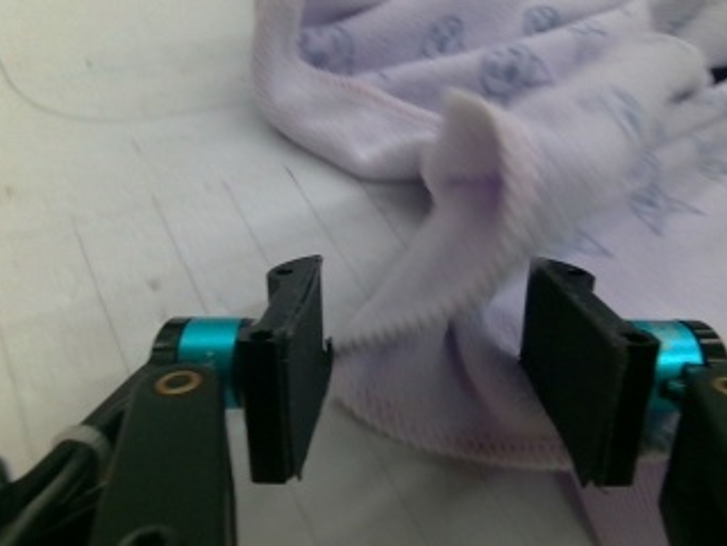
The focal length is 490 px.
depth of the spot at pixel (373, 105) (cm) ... 15.3
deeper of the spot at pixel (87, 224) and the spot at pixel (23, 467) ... spot at pixel (87, 224)
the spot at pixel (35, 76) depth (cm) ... 14.6
